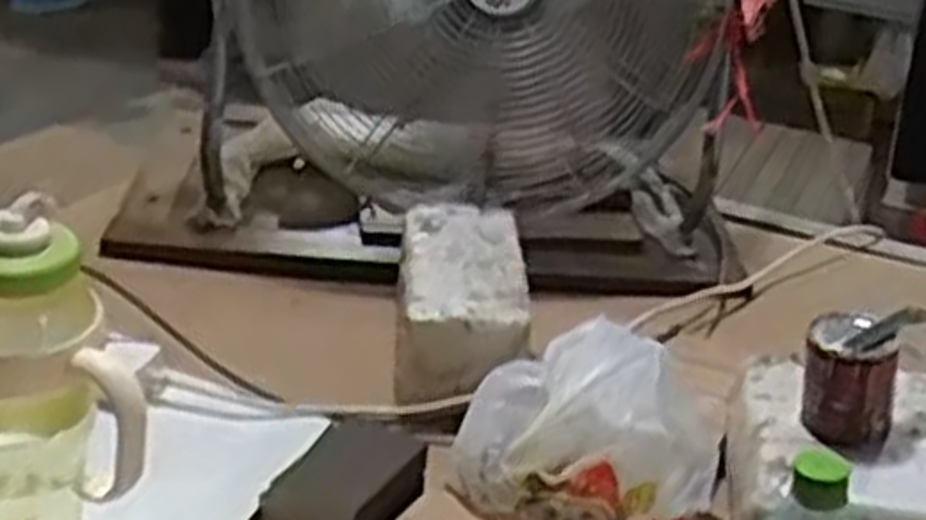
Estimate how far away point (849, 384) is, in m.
0.872
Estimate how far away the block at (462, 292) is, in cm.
113.1
